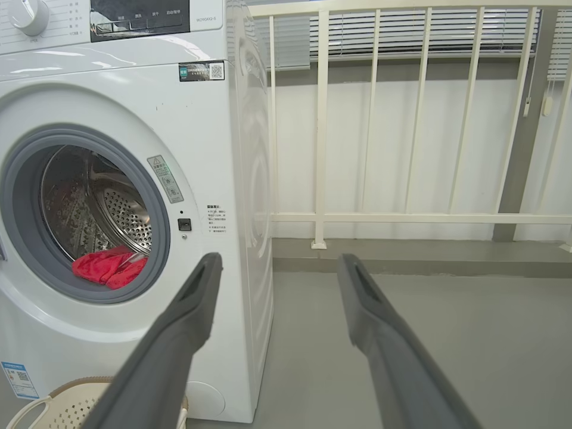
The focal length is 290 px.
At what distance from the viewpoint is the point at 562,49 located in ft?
4.058

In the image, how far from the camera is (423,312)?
103.8cm

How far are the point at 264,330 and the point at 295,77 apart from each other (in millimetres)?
1149

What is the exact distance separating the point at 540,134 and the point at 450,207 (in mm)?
553

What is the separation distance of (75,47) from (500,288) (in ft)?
4.960

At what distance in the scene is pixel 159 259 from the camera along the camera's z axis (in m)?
0.513

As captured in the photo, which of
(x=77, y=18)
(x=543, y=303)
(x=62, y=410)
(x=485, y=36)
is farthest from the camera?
(x=485, y=36)

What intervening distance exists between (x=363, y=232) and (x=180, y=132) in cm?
129.7

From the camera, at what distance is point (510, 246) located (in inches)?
56.94

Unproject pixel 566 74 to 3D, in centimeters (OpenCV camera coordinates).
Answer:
(113.3, -56.5, 121.9)

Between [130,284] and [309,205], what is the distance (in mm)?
1063

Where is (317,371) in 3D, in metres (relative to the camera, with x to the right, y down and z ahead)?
(0.086, 0.427, 0.768)

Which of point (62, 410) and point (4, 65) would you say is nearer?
point (4, 65)

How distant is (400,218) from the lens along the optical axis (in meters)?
1.403

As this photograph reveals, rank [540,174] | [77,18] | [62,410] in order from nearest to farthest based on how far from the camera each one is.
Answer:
[77,18] → [62,410] → [540,174]

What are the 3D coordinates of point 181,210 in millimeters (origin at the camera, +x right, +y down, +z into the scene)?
(-179, -7, 491)

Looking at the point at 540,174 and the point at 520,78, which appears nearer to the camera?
the point at 520,78

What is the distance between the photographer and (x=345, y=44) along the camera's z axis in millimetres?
1317

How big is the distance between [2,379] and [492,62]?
2133 mm

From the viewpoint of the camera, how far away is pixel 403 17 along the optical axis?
4.135 ft

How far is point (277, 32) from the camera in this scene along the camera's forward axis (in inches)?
51.86

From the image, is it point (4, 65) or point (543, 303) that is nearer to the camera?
point (4, 65)

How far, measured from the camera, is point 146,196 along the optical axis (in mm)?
483
